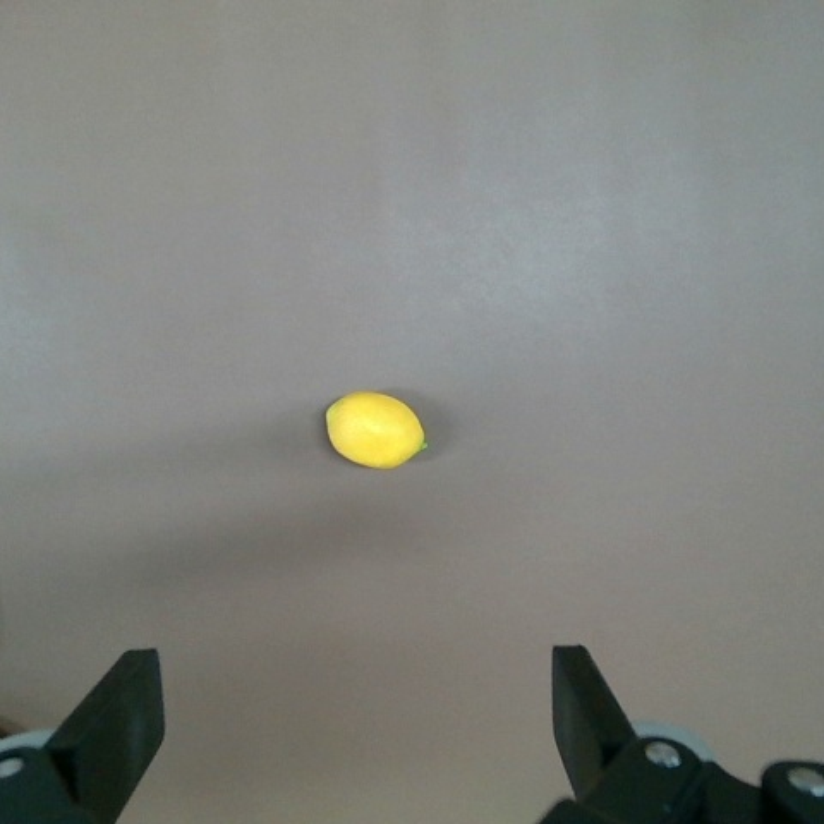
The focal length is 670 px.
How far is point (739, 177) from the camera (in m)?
0.563
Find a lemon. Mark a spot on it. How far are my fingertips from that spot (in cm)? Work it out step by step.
Where the fingertips would meet: pixel (358, 656), depth ~ 16.4 cm
Lemon: pixel (373, 428), depth ~ 55.7 cm
Ahead = object depth - fingertip depth = 55.7 - 16.4 = 39.3 cm
Right of the fingertips ~ -1.4 cm
Down from the fingertips ~ -4.8 cm
Distance = sqrt(ahead**2 + right**2 + down**2) = sqrt(39.3**2 + (-1.4)**2 + (-4.8)**2) = 39.6 cm
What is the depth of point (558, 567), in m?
0.616
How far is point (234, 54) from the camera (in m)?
0.568
